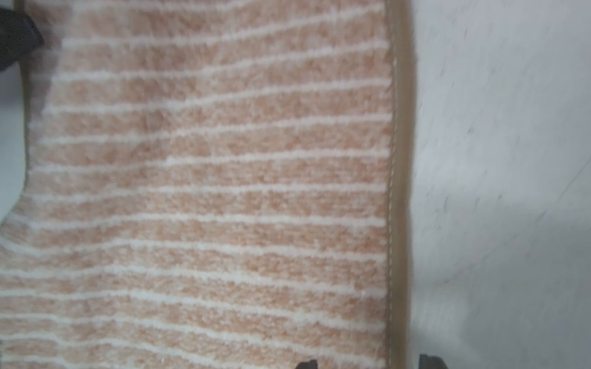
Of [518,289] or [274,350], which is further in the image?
[274,350]

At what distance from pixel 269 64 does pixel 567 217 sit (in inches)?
4.86

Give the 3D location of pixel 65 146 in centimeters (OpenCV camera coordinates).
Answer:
(-11.6, -1.8, 16.9)

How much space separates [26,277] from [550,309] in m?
0.257

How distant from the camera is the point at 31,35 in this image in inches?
6.93

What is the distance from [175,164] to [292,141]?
0.190 ft

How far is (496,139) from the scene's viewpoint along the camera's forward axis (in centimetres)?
9.9

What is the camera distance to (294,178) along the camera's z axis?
0.124 meters

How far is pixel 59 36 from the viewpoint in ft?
0.576

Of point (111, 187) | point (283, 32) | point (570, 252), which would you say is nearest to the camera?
point (570, 252)

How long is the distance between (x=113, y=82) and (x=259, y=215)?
0.309ft

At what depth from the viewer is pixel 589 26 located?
0.088 meters

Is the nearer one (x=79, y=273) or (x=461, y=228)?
(x=461, y=228)

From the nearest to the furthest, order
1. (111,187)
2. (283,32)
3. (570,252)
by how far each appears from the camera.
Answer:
(570,252) < (283,32) < (111,187)

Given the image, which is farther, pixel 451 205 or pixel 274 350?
pixel 274 350

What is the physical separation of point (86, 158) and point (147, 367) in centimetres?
10.1

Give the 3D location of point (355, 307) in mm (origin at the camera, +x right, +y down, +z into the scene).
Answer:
(25, 47, 118)

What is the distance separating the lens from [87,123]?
16.2 centimetres

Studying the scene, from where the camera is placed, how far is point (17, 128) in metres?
0.192

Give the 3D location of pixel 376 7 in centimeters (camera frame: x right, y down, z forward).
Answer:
(3.2, -6.3, 11.4)

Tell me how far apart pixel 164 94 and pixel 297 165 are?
2.82 inches

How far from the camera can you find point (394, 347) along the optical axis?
4.43 inches

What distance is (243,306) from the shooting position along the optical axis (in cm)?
13.4
